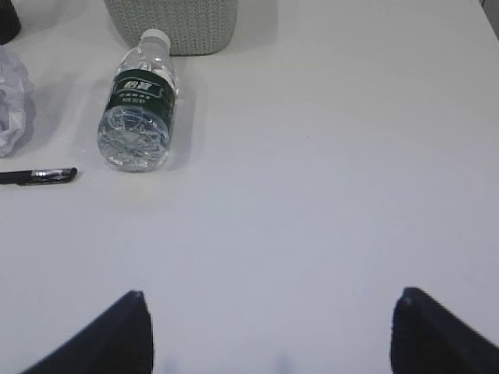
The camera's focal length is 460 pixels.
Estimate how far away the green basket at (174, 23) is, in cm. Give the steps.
Real size ≈ 13.4 cm
Edge pixels: (116, 28), (234, 28)
Apparent size = 234 - 116 = 118 px
Depth = focal length × real size / apparent size = 460 × 13.4 / 118 = 52.2 cm
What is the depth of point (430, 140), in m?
0.47
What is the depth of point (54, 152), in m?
0.45
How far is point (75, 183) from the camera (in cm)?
42.4
